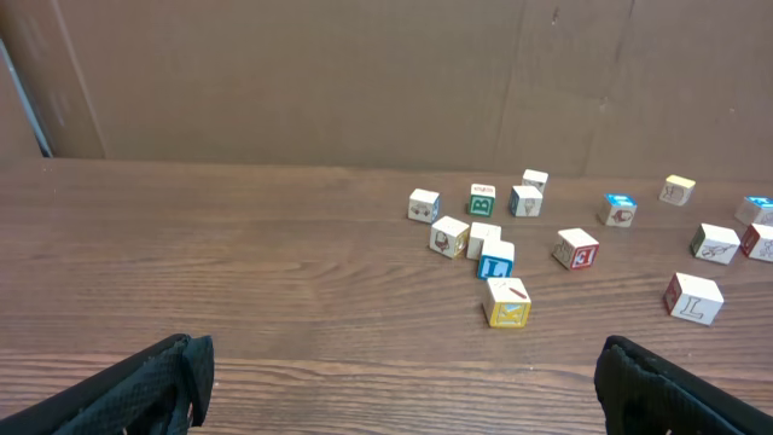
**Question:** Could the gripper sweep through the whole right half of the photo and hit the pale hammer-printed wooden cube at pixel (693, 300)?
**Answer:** Yes

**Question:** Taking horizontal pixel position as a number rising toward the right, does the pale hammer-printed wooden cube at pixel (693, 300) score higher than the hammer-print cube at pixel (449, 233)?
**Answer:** Yes

